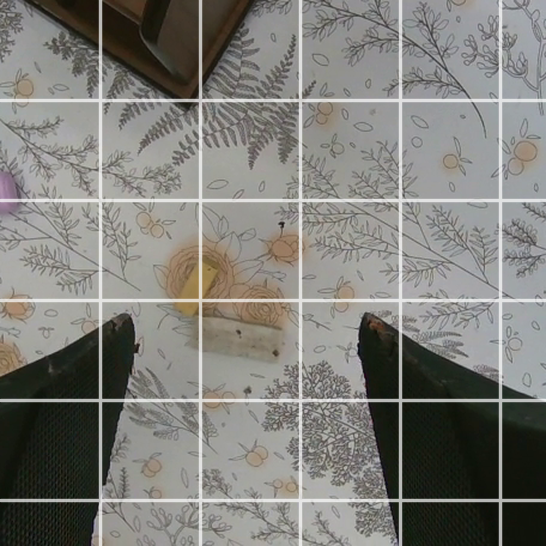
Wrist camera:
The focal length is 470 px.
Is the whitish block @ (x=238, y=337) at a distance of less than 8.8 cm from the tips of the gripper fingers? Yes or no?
no
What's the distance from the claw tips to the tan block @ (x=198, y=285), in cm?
About 11.9 cm from the tan block @ (x=198, y=285).
